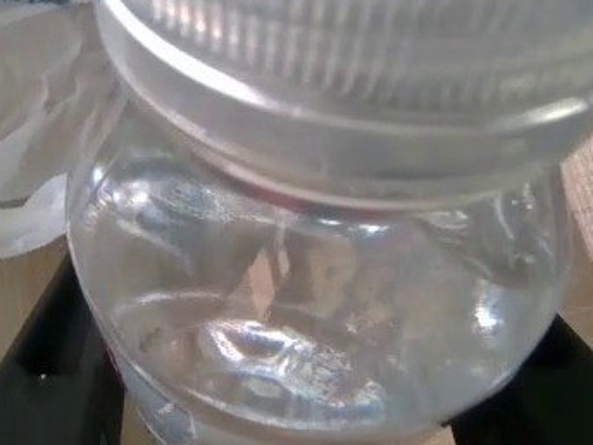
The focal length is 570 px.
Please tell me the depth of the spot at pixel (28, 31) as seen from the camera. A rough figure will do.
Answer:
Approx. 0.38 metres.
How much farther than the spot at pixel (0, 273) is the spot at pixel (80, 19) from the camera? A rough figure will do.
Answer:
Approx. 0.10 metres.
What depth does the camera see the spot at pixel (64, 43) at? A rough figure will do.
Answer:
Approx. 0.39 metres.
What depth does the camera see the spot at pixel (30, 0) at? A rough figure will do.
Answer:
Approx. 0.39 metres.
